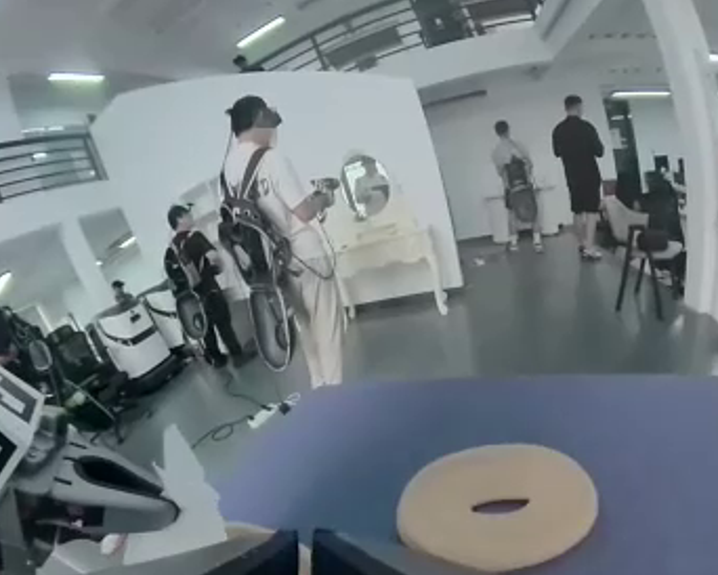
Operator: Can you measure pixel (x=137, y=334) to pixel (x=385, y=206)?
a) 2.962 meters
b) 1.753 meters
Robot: a
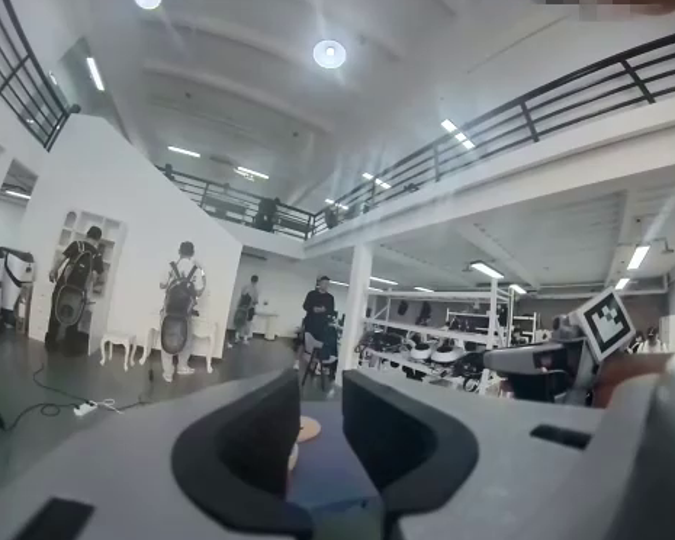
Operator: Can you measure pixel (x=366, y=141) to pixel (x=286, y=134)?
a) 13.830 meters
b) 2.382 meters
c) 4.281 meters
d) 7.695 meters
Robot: b
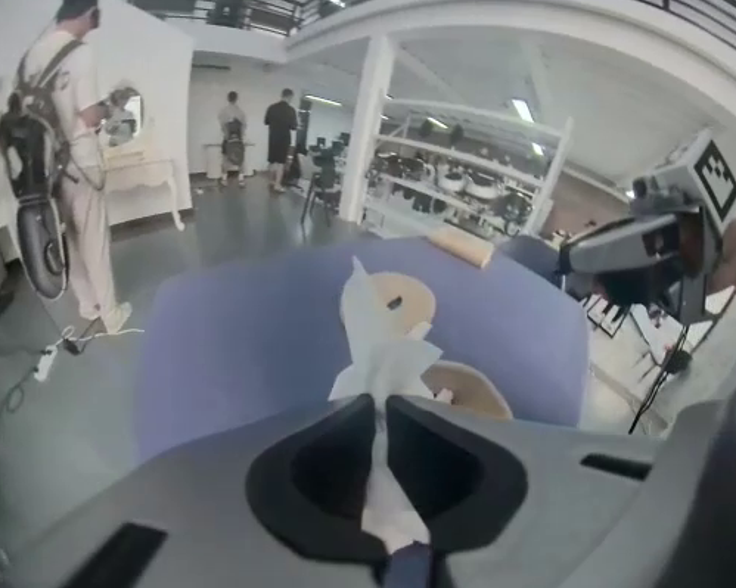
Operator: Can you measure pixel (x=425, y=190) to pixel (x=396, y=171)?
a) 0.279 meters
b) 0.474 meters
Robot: b
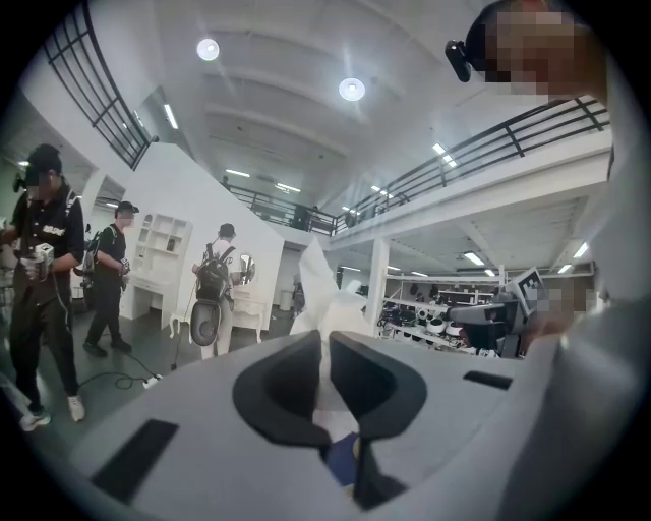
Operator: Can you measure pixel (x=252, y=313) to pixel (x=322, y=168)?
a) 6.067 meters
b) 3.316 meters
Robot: a
